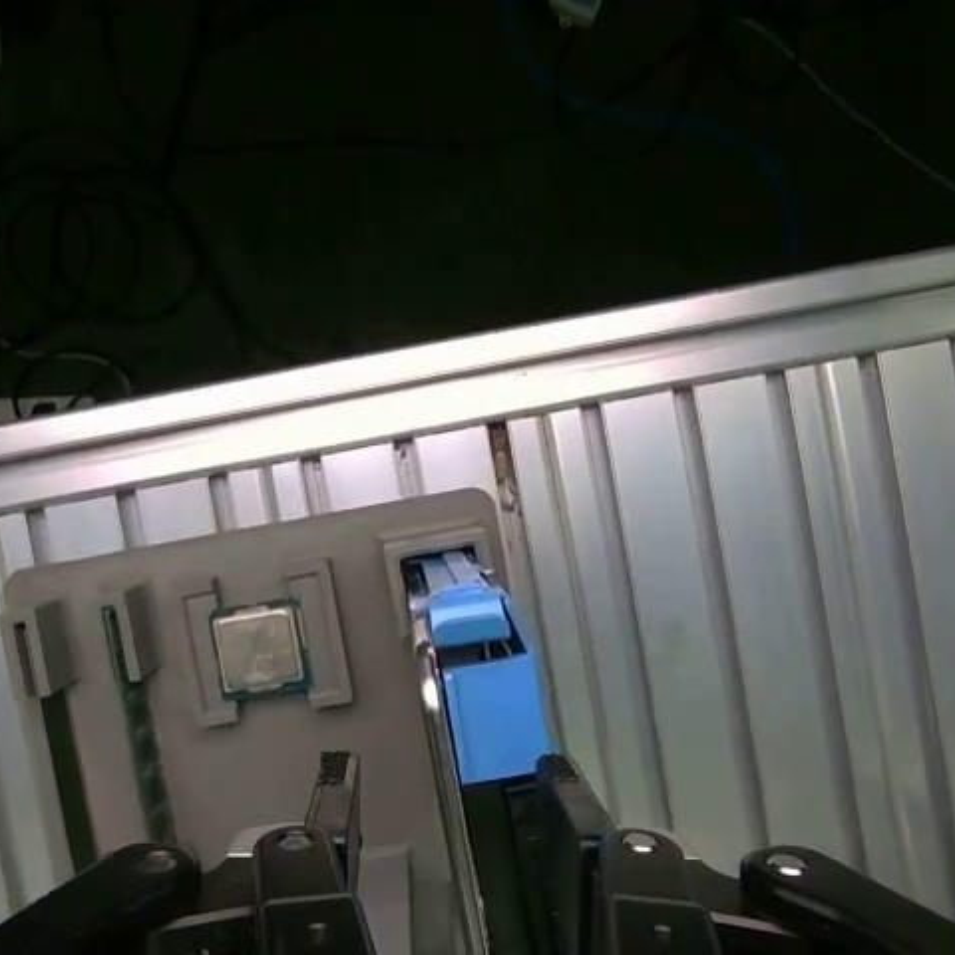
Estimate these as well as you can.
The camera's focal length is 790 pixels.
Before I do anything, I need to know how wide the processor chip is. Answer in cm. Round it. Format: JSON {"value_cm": 3}
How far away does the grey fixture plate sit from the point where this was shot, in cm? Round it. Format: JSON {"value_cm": 32}
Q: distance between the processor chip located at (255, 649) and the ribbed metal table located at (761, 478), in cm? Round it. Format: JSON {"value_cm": 22}
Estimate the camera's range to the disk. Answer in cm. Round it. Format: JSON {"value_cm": 17}
